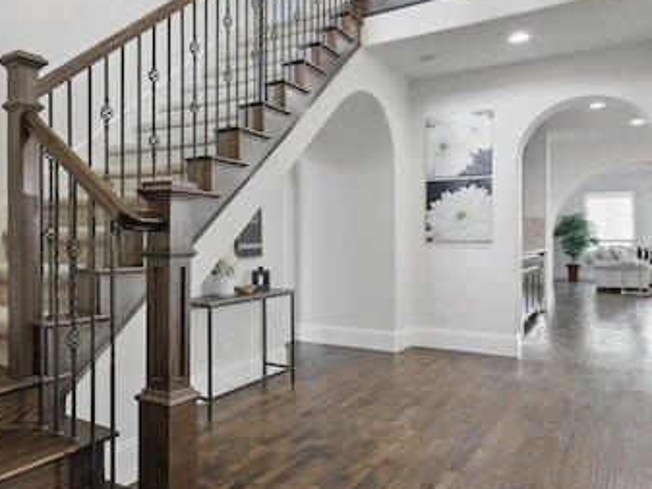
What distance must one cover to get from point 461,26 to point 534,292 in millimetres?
4035

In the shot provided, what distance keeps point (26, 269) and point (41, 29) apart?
206 centimetres

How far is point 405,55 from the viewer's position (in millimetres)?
5188

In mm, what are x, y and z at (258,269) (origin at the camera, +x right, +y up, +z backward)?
(-559, -199, -4739)

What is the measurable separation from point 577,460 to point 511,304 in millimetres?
2498

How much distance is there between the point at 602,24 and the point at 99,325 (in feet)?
13.8

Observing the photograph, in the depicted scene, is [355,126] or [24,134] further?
[355,126]

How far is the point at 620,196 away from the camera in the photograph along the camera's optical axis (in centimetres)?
1538

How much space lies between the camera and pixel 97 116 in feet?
13.2

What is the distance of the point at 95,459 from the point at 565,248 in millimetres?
13746

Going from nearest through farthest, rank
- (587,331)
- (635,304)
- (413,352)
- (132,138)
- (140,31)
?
(140,31) < (132,138) < (413,352) < (587,331) < (635,304)

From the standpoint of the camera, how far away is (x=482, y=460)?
315 cm

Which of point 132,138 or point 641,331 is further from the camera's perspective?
point 641,331

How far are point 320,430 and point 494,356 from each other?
8.57ft

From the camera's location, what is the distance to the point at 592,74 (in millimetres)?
5349

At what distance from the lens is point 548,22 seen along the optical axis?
455cm

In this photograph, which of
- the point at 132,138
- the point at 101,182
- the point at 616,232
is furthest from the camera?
the point at 616,232

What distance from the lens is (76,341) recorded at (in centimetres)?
203

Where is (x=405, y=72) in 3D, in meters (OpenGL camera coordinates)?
(0.71, 1.61, -5.74)

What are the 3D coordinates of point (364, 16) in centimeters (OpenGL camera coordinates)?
(29, 185, -489)

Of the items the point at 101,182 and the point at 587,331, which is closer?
the point at 101,182

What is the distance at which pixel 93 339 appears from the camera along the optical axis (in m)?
2.23

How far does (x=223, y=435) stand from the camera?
3316mm
